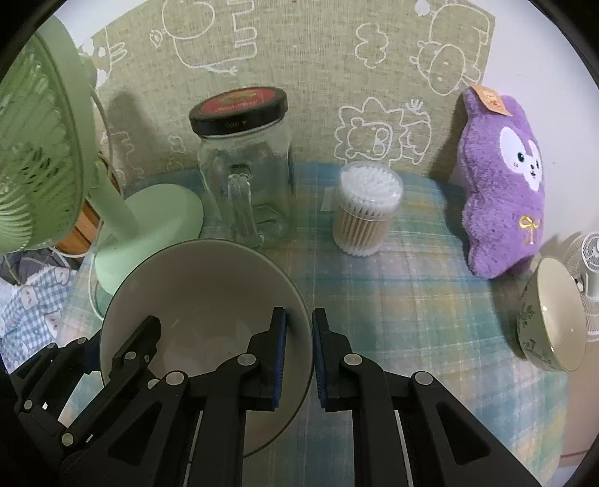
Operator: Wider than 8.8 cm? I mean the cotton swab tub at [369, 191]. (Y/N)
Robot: N.
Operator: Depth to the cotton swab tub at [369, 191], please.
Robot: I'd say 170 mm.
